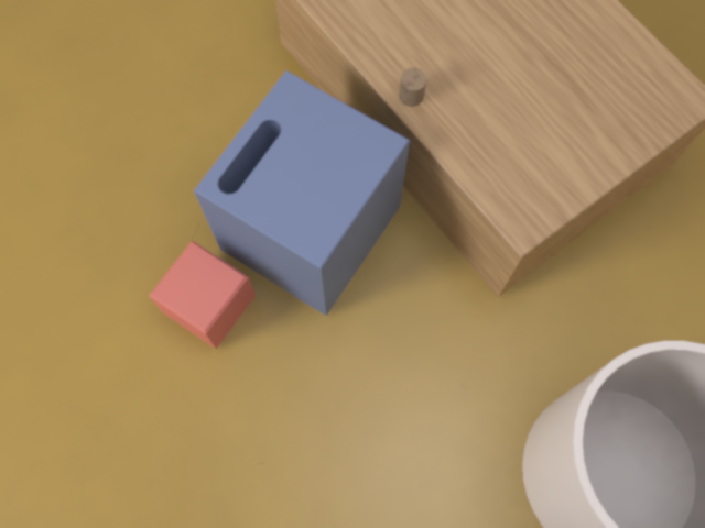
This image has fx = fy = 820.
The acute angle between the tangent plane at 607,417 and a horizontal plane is 0 deg.
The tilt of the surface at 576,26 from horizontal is 0 deg.
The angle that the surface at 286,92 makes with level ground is 0 deg.
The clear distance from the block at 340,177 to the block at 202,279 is 9 mm.
